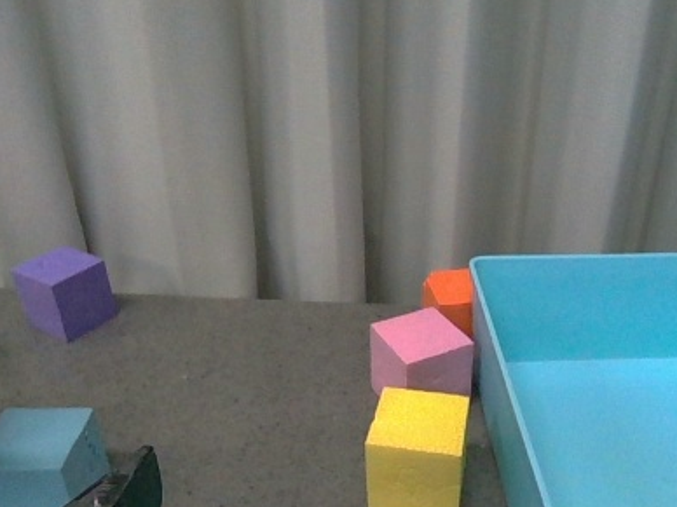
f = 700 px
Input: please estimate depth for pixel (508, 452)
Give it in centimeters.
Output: 41.7
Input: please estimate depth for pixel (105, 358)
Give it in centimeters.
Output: 62.2
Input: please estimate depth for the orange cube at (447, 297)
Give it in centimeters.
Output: 58.5
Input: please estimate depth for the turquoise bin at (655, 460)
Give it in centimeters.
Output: 47.4
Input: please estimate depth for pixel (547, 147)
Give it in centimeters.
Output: 66.7
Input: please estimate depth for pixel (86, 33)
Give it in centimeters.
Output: 63.3
